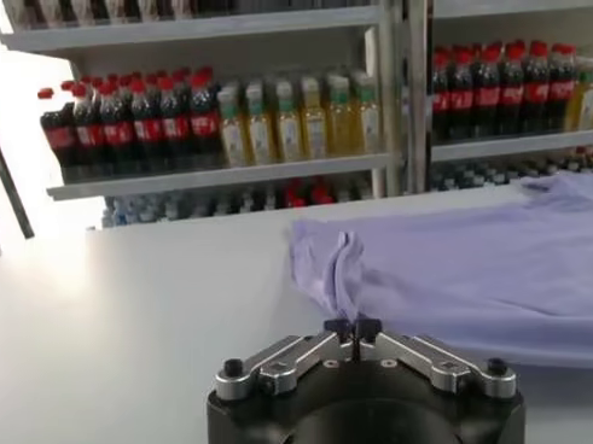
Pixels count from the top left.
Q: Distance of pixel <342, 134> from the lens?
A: 106.6 cm or so.
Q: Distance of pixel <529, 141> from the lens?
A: 105.4 cm or so.
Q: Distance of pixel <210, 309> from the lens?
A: 36.2 cm or so.
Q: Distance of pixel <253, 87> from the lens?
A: 106.4 cm or so.
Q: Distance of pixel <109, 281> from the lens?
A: 42.8 cm or so.
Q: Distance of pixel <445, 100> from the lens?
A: 103.3 cm or so.
